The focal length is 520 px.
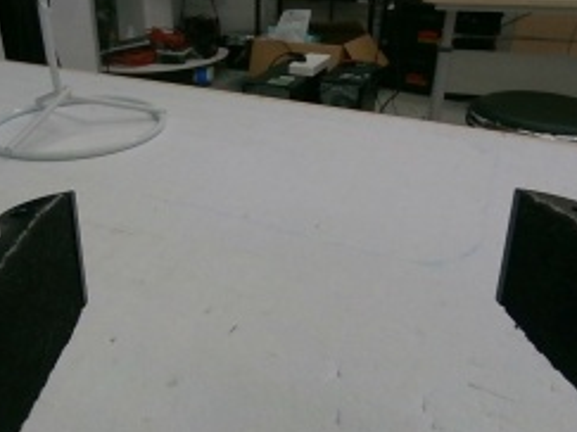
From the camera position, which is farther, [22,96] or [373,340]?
[22,96]

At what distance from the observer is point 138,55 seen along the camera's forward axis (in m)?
2.387

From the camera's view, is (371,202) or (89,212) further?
(371,202)

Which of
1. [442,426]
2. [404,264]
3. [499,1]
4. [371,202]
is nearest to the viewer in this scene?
[442,426]

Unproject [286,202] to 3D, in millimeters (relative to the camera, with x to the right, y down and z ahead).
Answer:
(-2, -7, 286)

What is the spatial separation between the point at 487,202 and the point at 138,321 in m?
0.200

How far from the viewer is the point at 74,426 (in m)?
0.151

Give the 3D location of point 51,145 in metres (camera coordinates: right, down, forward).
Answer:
(-0.169, -0.050, 0.351)

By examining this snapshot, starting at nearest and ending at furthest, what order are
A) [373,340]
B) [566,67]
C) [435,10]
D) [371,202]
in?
1. [373,340]
2. [371,202]
3. [566,67]
4. [435,10]

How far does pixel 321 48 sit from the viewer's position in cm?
244.2

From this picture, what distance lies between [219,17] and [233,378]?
3.249 metres

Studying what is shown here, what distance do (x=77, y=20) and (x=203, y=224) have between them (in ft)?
6.685

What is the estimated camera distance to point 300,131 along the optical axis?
15.40 inches

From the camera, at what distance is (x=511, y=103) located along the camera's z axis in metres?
1.255

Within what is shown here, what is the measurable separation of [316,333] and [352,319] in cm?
1.7

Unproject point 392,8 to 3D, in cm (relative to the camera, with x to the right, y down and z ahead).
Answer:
(53.3, -107.2, 268.4)

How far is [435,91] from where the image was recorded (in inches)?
69.68

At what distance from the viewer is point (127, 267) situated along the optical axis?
0.226m

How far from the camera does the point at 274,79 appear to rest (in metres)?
1.642

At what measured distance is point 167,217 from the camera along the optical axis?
0.266 metres

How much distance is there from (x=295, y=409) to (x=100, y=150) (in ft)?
0.787

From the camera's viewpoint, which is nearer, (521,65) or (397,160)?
(397,160)

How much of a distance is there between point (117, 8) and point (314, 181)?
2.554 m
